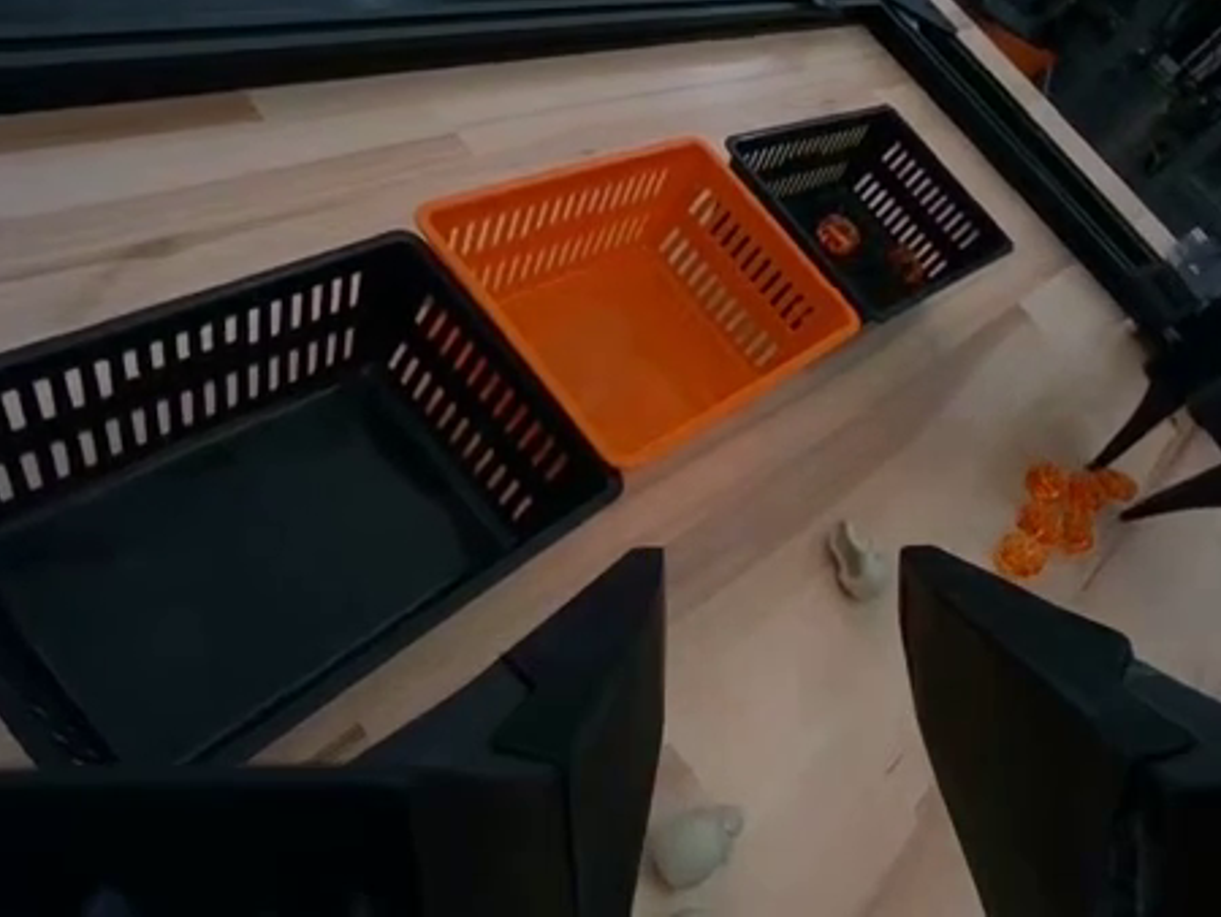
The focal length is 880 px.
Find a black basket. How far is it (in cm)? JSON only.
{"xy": [188, 500], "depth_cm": 26.0}
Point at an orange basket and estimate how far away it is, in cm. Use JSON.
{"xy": [660, 302], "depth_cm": 40.5}
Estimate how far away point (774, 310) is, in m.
0.394
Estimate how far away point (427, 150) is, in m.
0.386
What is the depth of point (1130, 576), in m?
0.477
